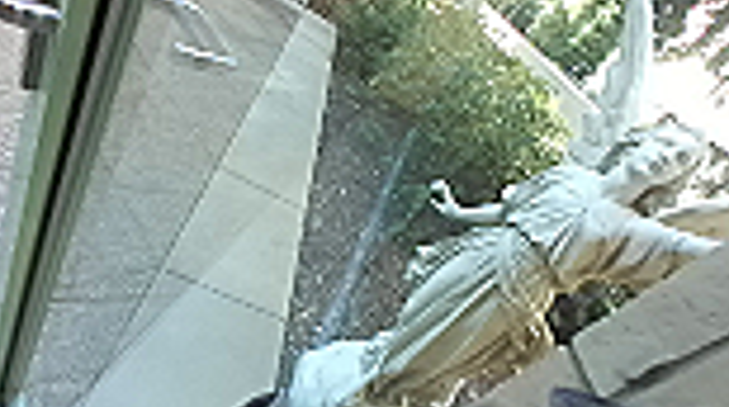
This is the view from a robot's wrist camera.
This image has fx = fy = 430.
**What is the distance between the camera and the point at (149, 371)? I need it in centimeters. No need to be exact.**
The point at (149, 371) sits about 129 centimeters away.

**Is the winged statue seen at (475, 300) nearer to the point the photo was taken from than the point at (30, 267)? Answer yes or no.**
no

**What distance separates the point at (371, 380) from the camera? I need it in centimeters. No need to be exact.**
That's 97 centimeters.

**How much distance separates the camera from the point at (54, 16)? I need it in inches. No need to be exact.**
18 inches or so.

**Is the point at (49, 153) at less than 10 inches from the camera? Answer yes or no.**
no

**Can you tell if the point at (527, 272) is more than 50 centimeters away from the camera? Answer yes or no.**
yes

